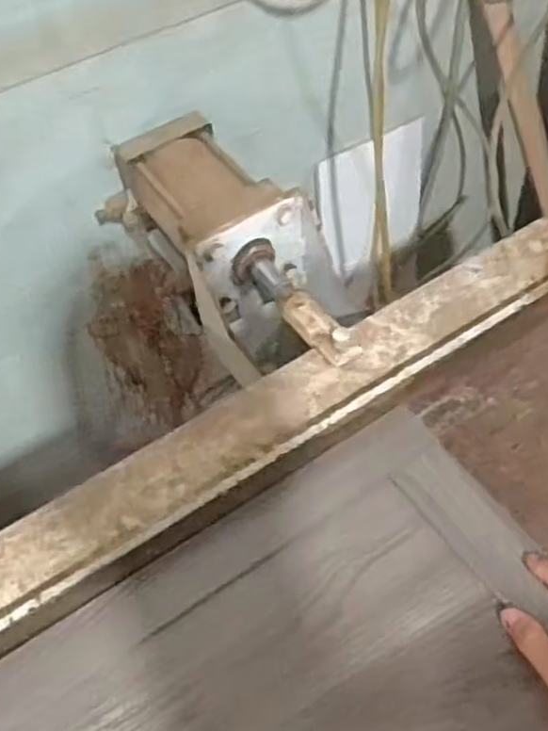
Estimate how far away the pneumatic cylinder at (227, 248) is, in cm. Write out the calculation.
Edges: (140, 135), (340, 365)
Real size ≈ 33.4 cm
Apparent size = √((340 − 140)² + (365 − 135)²) = 305 px
Focal length ≈ 730 px
Depth = focal length × real size ÷ apparent size = 730 × 33.4 ÷ 305 = 79.9 cm
